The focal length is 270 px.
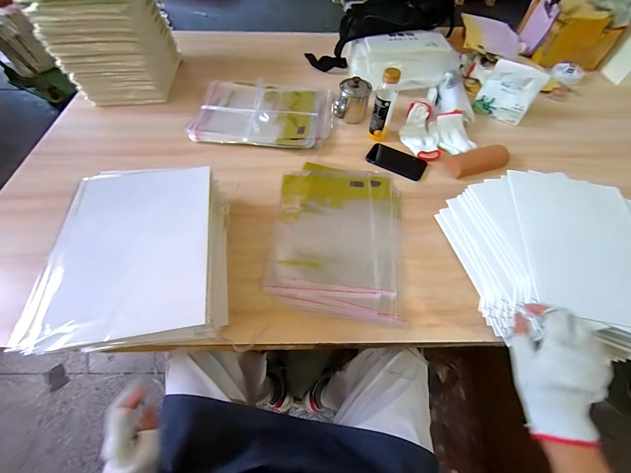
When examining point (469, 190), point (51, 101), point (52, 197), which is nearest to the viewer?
point (469, 190)

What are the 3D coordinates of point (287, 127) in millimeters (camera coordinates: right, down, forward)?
(-75, -295, 742)

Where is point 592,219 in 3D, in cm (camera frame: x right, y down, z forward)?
(49.5, -2.9, 48.9)

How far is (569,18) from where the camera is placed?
845 millimetres

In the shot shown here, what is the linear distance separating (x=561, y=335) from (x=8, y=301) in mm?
870

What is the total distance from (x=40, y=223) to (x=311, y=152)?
2.065 feet

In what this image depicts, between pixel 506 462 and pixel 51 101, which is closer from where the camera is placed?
pixel 506 462

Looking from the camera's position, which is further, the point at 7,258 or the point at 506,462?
the point at 506,462

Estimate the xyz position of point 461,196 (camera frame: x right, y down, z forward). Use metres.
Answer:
(0.302, -0.082, 0.567)

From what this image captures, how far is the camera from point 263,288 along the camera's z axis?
0.528 metres

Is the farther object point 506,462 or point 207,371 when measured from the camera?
point 506,462

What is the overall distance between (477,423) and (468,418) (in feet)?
0.109

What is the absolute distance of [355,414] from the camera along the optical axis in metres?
0.536

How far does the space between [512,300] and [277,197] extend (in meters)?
0.506

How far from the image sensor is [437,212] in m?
0.630

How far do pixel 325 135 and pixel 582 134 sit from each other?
742 mm

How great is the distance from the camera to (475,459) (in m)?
1.005

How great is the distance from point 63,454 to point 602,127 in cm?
207.0

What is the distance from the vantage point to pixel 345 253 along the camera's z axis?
0.575 meters

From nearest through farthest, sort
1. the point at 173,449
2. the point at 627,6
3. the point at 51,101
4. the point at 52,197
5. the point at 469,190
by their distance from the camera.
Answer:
the point at 173,449
the point at 469,190
the point at 52,197
the point at 627,6
the point at 51,101

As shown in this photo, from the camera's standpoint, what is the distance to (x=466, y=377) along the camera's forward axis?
111.4cm

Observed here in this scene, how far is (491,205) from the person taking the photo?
1.713ft

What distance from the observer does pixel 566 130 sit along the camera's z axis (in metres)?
0.794
